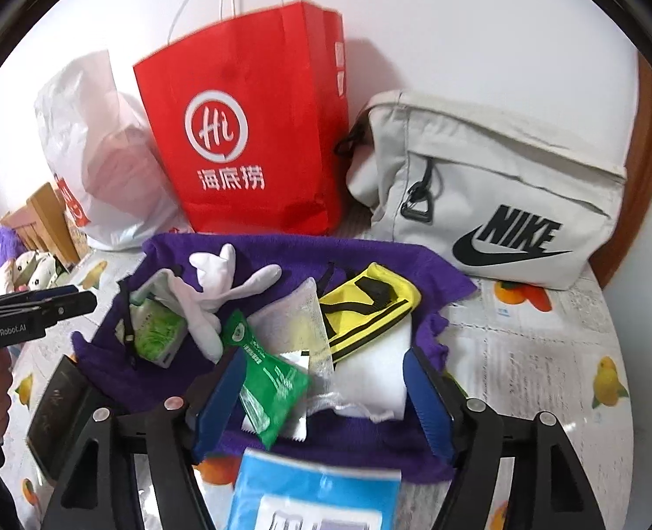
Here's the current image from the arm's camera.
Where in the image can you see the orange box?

I can't tell, because I don't see any orange box.

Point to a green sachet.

272,381

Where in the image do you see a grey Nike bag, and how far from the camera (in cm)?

494,201, 21 centimetres

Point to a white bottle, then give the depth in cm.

I can't see the white bottle here.

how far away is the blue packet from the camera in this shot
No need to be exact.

about 10 centimetres

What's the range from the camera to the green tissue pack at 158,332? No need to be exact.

about 22 centimetres

